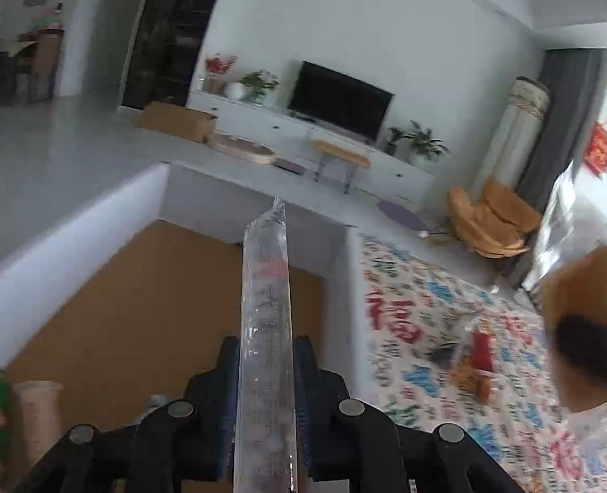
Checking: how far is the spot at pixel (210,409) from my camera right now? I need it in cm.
Approximately 7.8 cm.
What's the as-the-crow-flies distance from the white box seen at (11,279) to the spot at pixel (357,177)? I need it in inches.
Approximately 110.2 in.
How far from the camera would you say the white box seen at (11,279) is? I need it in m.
Approximately 0.184 m.
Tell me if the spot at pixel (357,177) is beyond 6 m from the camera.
No.
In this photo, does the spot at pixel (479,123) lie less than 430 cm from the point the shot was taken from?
Yes.
